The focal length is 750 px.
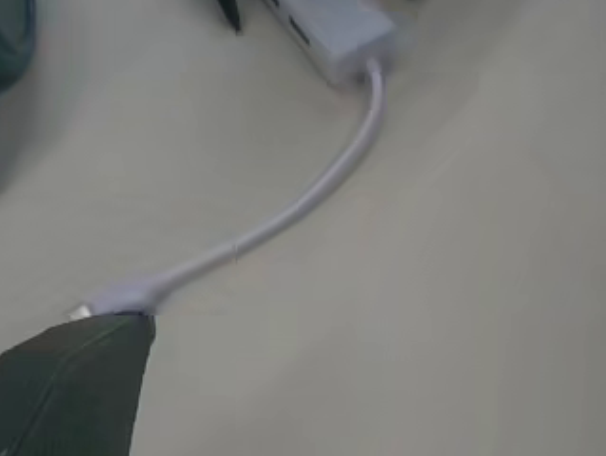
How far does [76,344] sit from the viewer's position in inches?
3.17

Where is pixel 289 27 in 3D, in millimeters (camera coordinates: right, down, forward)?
(-4, -71, 274)

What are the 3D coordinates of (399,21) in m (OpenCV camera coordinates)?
(0.037, -0.078, 0.288)

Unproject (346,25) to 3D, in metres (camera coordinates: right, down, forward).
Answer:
(0.015, -0.068, 0.260)

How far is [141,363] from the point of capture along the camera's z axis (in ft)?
0.325

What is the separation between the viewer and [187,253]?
241 millimetres

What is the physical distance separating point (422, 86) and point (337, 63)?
0.036m

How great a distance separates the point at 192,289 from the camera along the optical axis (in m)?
0.239

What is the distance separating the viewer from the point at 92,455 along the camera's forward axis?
0.079 meters

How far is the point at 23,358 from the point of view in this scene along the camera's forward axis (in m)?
0.077

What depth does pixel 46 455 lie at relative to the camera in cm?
6.8

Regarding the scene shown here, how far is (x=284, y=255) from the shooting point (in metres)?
0.242

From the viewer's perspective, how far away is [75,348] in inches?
3.10
